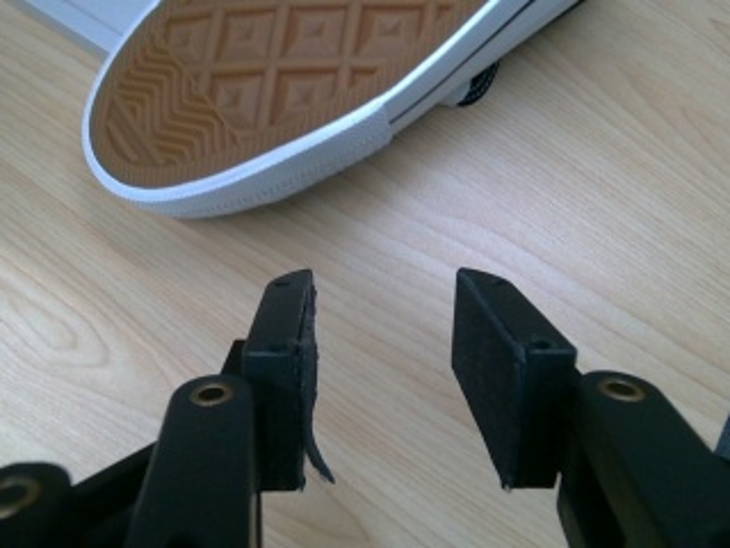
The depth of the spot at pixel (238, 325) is 18.9 cm.
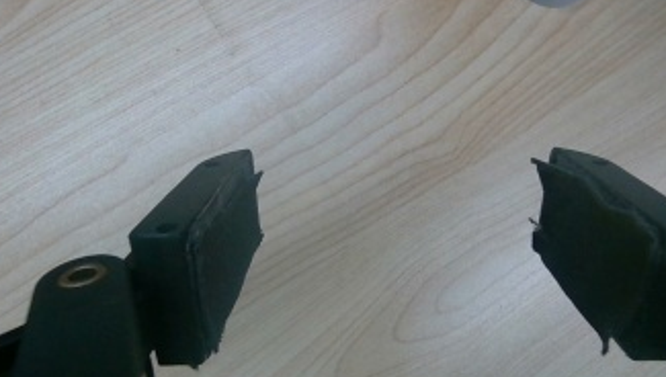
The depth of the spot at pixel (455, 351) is 18.7 cm.
